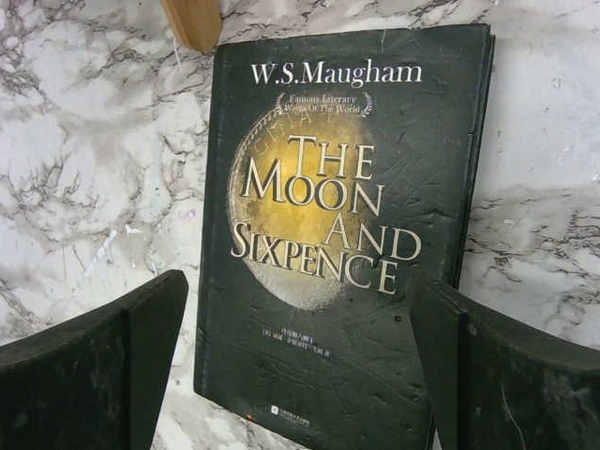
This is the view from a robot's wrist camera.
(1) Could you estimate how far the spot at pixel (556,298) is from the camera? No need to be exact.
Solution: Estimated at 7 in.
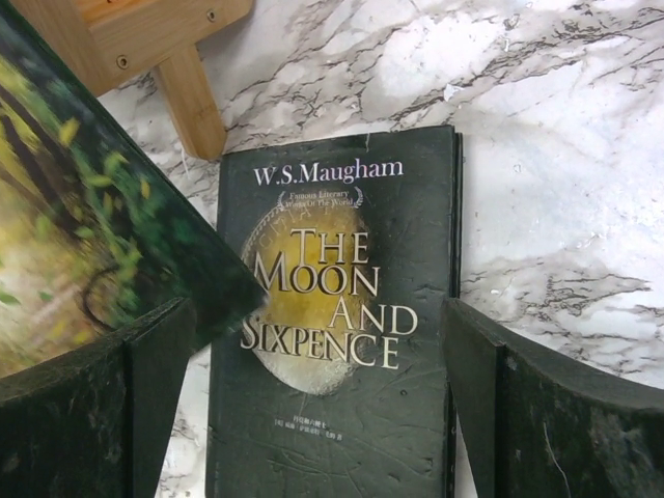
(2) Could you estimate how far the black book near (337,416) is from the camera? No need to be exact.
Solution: Estimated at 9 in.
